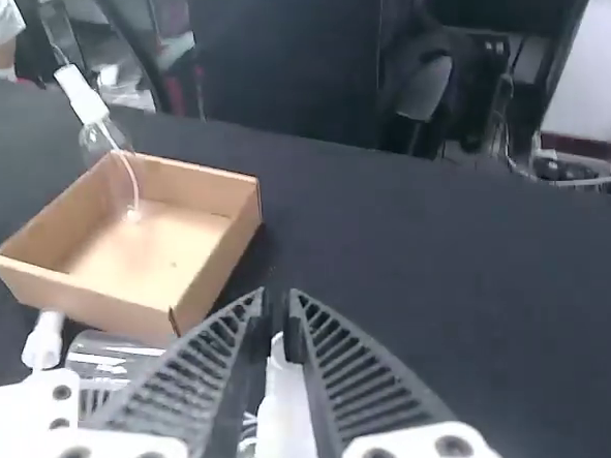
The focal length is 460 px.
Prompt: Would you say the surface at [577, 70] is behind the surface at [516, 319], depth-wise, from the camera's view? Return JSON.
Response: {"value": true}

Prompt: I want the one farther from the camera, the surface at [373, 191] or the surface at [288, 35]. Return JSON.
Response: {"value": "surface at [288, 35]"}

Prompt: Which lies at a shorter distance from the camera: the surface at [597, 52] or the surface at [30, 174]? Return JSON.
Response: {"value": "surface at [30, 174]"}

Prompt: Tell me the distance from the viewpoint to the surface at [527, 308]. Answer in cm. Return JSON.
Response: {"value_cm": 34.7}

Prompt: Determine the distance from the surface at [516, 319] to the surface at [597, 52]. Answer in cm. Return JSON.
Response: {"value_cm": 133.9}

